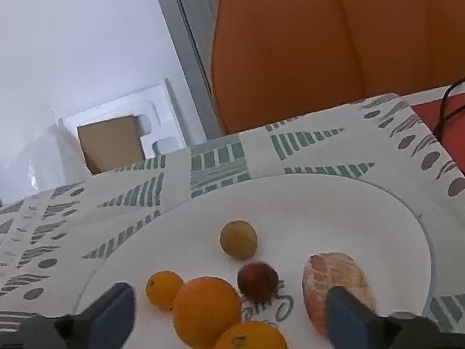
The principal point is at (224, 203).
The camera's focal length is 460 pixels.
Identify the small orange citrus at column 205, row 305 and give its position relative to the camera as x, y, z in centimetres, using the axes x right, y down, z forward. (-1.2, 6.4, 24.0)
